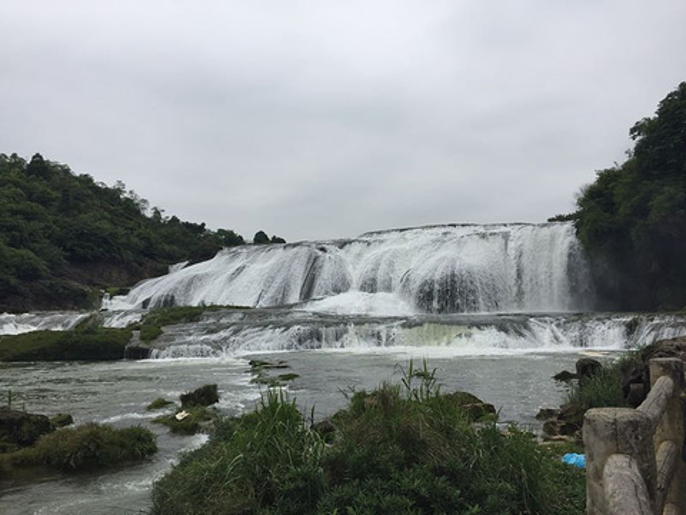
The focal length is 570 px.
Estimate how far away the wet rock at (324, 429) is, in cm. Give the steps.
Edges: (315, 423), (331, 443)
Real size ≈ 29.1 cm
Size in pixels = √((331 - 315)² + (443 - 423)²) = 26 px
Depth = focal length × real size / size in pixels = 570 × 29.1 / 26 = 638.0 cm
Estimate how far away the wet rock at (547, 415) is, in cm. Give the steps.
Edges: (535, 414), (559, 413)
Real size ≈ 38.9 cm
Size in pixels = √((559 - 535)² + (414 - 413)²) = 24 px
Depth = focal length × real size / size in pixels = 570 × 38.9 / 24 = 923.9 cm
